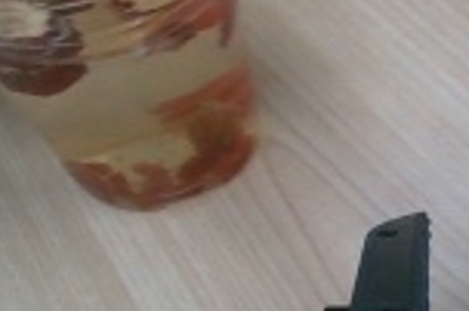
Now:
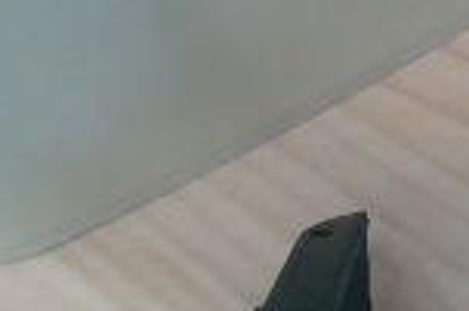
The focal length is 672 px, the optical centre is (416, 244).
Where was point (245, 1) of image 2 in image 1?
out of view
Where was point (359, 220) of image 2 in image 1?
on the gripper
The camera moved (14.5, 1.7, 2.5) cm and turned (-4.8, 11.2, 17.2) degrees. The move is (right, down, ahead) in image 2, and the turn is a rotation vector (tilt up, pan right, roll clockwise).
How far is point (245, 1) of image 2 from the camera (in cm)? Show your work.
Match in image 1: out of view, so can't triangulate
Depth ≈ 10.2 cm
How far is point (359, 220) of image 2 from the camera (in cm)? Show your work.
Match in image 1: it moves with the camera, so can't triangulate
Depth ≈ 9.7 cm
